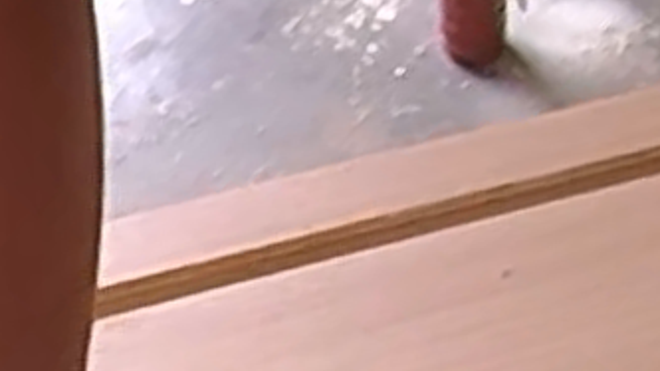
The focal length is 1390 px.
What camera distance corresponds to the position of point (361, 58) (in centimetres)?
178.8

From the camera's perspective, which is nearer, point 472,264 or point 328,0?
point 472,264

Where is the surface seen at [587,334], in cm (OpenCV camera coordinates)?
(10.7, 6.2, 57.6)

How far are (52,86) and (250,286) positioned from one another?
306 millimetres

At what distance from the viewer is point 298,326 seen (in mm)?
595

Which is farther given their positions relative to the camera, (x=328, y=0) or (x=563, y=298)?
(x=328, y=0)

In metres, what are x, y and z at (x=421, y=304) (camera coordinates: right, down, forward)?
(0.039, 0.051, 0.600)

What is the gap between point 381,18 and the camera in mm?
1821

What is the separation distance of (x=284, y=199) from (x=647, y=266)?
171mm

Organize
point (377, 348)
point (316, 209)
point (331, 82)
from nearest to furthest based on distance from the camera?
point (377, 348), point (316, 209), point (331, 82)

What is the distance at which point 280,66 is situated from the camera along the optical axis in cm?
182.1

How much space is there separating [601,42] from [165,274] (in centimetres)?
125.2

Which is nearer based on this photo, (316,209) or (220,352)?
(220,352)

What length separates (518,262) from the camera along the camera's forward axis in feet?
1.983

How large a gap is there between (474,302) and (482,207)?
0.061m

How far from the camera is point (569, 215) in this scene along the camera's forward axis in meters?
0.625

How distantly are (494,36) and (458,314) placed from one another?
1.201 metres

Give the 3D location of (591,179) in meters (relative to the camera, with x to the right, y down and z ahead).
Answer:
(0.123, -0.003, 0.648)

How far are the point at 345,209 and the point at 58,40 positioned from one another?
0.341 metres

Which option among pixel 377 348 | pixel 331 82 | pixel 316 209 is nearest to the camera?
pixel 377 348

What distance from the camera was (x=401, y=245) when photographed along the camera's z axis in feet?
2.044

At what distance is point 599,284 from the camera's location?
1.953 ft

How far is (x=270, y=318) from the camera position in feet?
1.966
